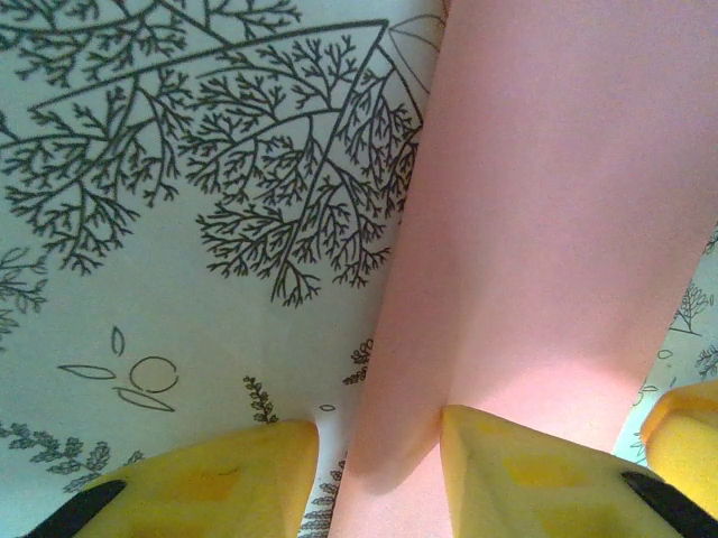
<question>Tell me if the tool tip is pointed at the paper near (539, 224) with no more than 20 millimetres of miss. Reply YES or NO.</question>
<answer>NO.</answer>
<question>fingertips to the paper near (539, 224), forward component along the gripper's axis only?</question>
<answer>0.014 metres.</answer>
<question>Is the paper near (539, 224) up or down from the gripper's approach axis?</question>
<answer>Up.</answer>
